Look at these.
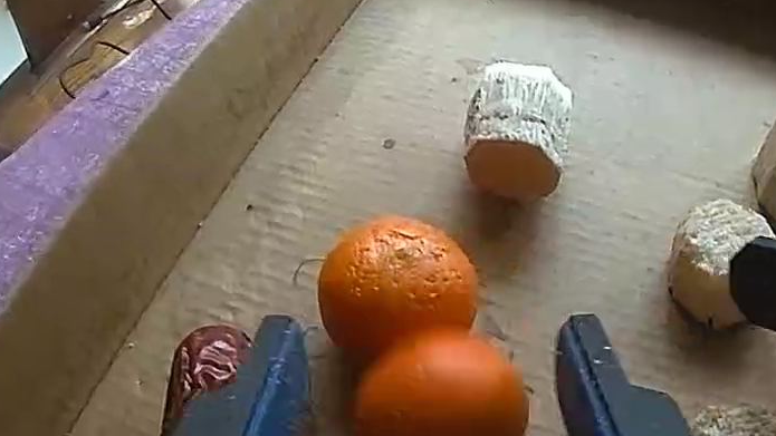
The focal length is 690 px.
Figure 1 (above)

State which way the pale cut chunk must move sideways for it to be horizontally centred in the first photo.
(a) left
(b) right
a
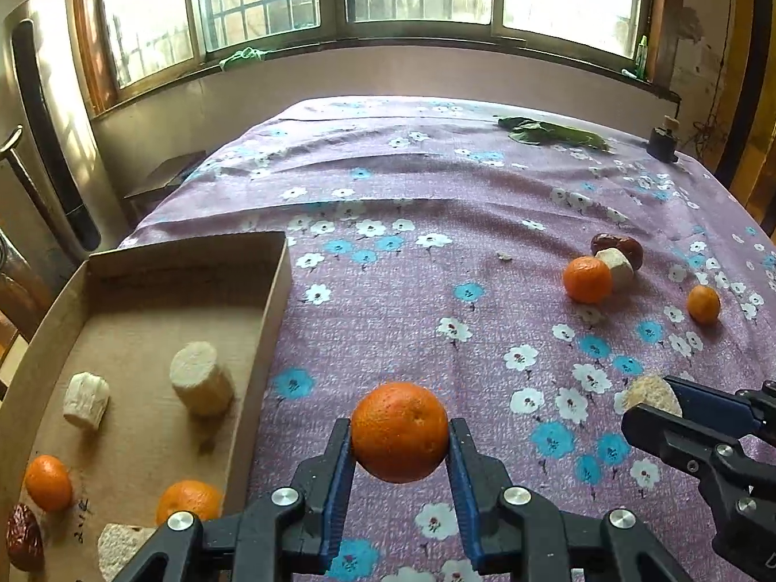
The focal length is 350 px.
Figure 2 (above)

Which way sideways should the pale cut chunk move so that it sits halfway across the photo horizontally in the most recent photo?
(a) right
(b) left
a
